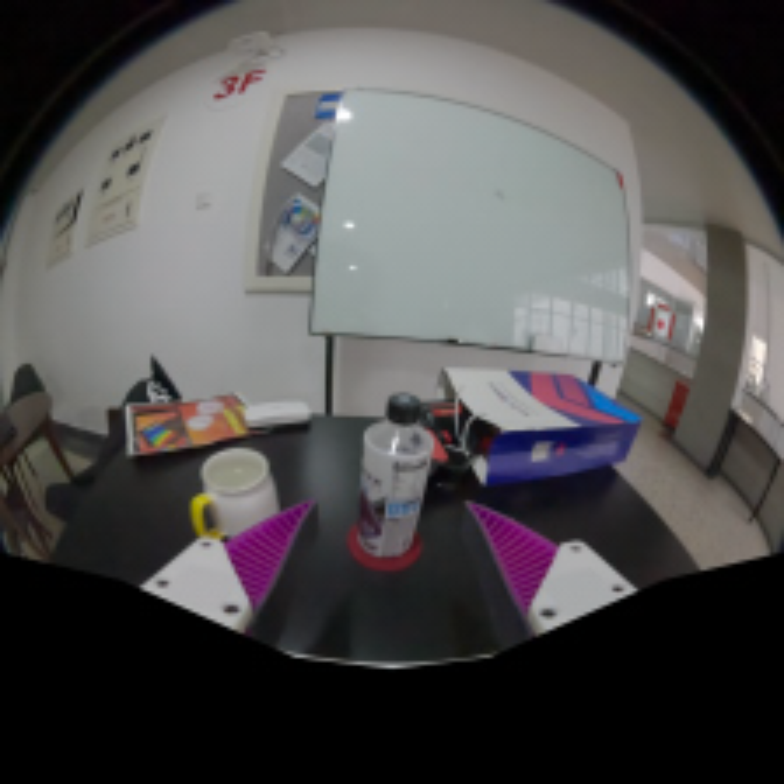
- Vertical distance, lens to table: 11.7 inches
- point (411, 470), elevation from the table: 5.4 inches
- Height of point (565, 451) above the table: 1.9 inches
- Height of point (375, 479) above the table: 4.8 inches
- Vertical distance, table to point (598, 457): 1.2 inches
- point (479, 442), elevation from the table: 1.4 inches
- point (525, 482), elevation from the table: 0.0 inches
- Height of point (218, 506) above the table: 2.5 inches
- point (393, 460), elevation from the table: 5.8 inches
